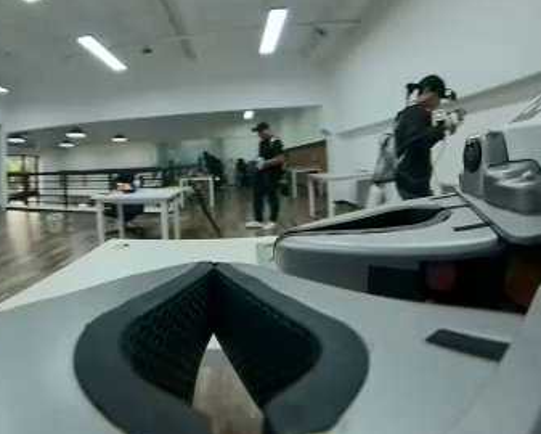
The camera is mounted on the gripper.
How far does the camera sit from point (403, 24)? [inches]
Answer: approx. 85.5 inches
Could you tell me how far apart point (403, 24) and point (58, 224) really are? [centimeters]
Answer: approx. 589.9 centimeters
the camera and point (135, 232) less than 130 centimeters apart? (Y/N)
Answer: N
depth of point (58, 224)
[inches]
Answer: approx. 130.5 inches
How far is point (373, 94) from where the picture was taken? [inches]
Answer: approx. 126.1 inches
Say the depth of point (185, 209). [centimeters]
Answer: approx. 503.5 centimeters
